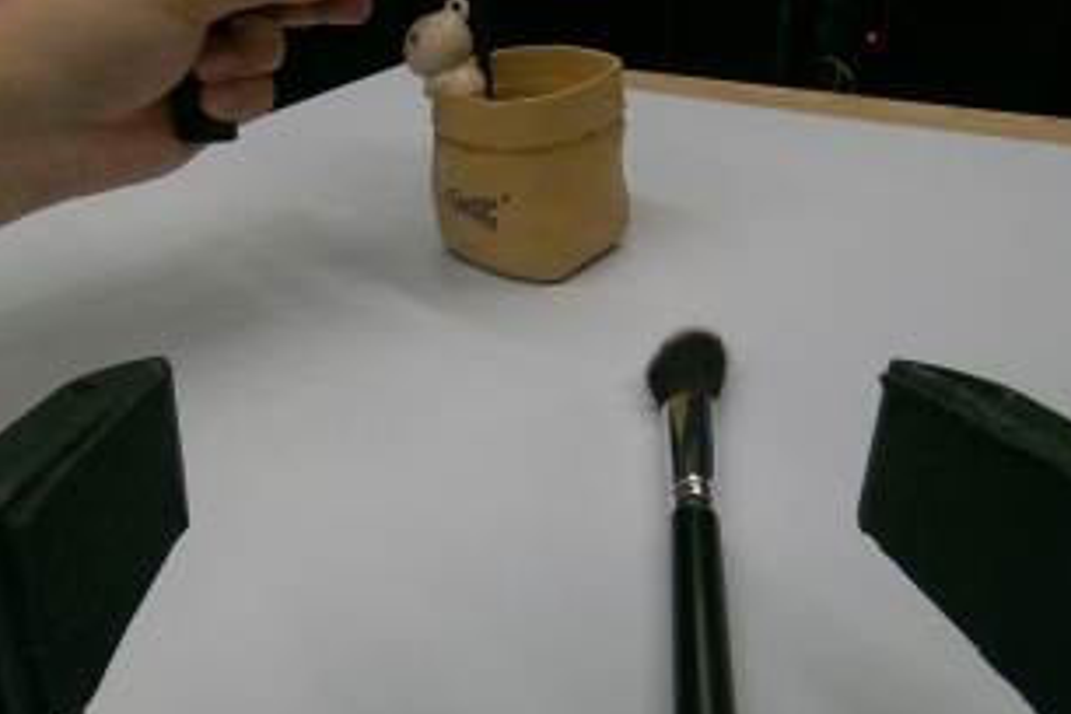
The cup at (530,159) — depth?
Maybe 28.3 cm.
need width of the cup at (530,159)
About 7.5 cm.
